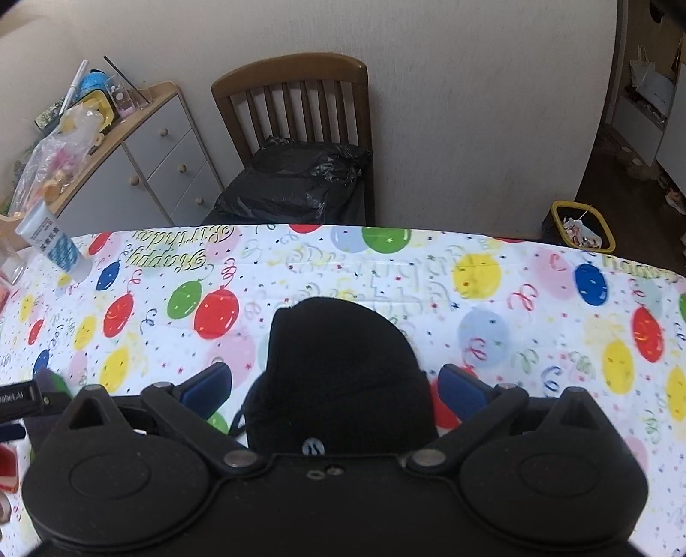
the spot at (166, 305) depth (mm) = 265
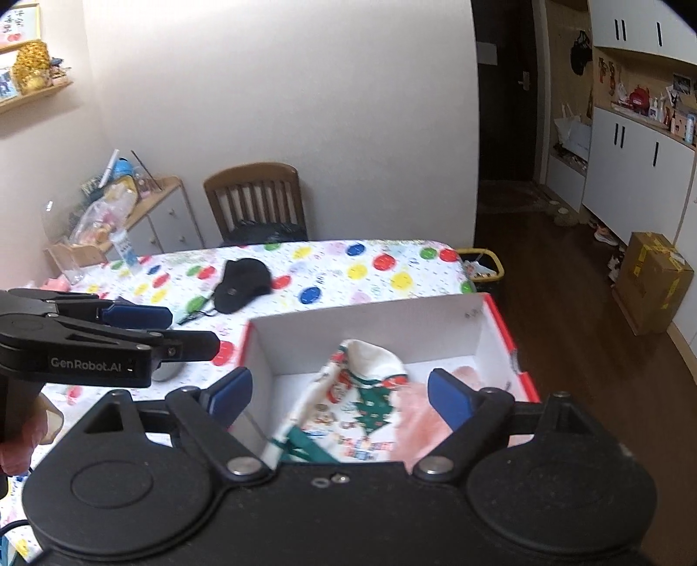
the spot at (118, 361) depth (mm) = 117
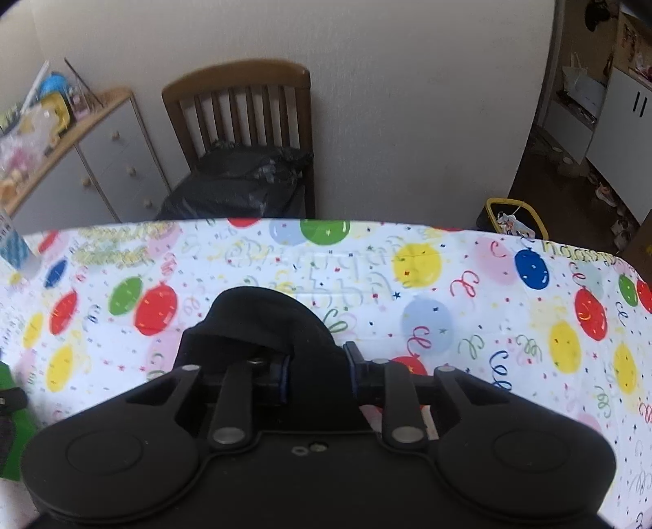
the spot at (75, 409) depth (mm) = 166
